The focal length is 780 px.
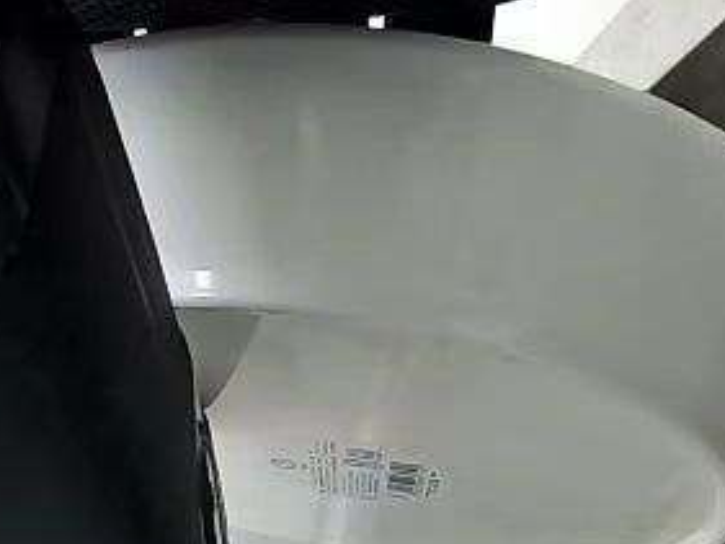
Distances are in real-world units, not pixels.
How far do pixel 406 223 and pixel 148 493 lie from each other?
0.052m

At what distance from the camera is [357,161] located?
0.105m

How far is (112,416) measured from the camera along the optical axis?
0.204 ft

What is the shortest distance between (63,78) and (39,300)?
0.017 metres

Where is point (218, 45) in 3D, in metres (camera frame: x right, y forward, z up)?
(-0.020, 0.106, 0.031)

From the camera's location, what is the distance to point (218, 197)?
104 millimetres

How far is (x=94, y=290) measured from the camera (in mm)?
58

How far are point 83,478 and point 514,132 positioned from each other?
74mm

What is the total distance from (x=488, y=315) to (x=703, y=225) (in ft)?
0.119

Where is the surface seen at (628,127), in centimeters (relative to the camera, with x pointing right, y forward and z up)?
(3.6, 11.5, 2.0)

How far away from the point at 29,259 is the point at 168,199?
54 mm

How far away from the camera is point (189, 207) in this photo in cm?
10.4

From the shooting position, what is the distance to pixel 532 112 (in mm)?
111

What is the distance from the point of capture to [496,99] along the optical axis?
0.361 feet

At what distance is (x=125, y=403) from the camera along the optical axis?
0.207 feet

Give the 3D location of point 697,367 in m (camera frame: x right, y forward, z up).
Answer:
(0.049, 0.124, -0.014)

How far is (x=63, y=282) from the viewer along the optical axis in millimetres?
54

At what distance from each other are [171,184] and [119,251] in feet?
0.149
